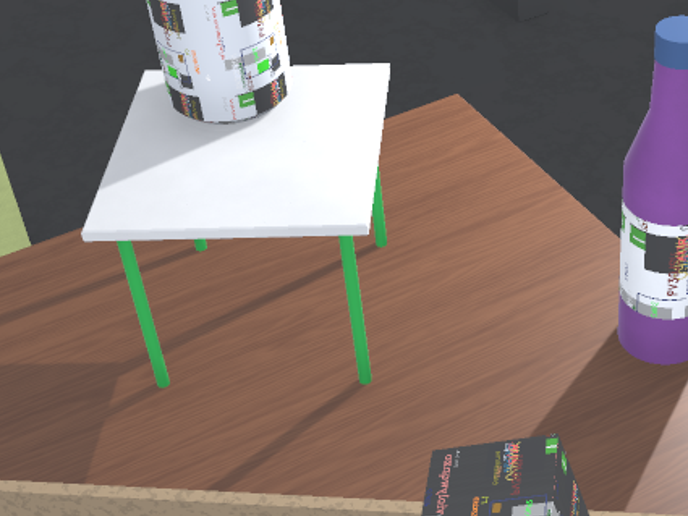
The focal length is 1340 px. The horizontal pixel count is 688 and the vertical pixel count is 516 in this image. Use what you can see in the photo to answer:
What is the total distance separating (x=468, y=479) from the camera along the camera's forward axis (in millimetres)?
548

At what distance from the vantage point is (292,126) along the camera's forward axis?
2.832 feet

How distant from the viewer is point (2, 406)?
2.951 feet

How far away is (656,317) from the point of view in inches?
32.93

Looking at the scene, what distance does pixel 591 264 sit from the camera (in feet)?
3.105

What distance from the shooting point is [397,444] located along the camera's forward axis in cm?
83.2

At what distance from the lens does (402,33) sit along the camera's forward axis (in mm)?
2952

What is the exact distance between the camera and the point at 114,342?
93.8 cm

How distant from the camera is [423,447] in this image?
82.8 cm
